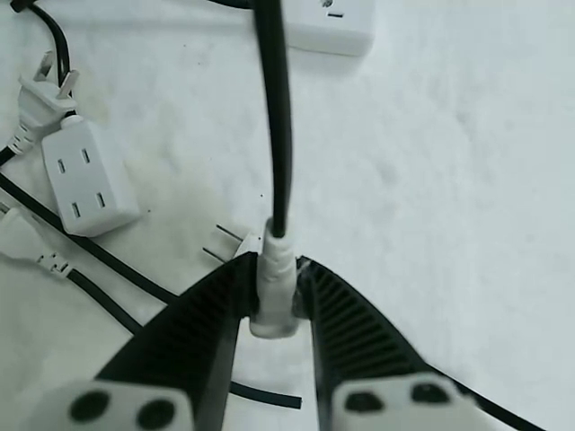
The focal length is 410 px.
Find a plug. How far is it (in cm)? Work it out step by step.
Position in the image: (271, 304)
Opposite edges: (256, 279), (296, 279)
Span in the image = 296 - 256 = 40 px
True span: about 1.2 cm
Distance = focal length * true span / span in the image = 410 * 1.2 / 40 = 12.3 cm
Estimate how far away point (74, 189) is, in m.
0.18
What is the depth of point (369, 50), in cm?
20.2
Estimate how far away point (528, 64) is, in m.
0.20
